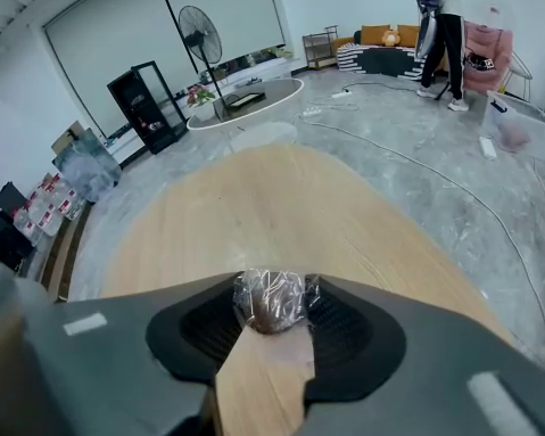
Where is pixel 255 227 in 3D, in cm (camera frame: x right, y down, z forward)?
(-2.5, 1.3, 25.0)

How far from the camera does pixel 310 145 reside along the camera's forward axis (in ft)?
3.544

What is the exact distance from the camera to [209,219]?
0.284 meters

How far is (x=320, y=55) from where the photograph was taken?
2.474 m

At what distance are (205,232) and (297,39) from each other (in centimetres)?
376.7

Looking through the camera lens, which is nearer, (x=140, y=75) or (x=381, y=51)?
(x=140, y=75)

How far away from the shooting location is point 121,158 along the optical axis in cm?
206.9

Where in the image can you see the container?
(271, 301)

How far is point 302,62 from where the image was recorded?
8.154 feet

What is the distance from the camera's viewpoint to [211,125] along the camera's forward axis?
23.95 inches

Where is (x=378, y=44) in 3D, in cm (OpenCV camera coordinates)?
(165.5, -263.1, 160.1)

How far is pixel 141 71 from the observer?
4.236 feet

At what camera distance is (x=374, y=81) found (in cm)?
157.0

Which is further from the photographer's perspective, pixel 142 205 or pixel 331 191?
pixel 142 205

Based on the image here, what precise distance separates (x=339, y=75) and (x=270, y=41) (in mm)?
1459

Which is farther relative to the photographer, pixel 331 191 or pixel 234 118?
pixel 234 118

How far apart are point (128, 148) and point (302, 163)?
299.5cm

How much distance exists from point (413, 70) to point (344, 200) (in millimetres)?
2726
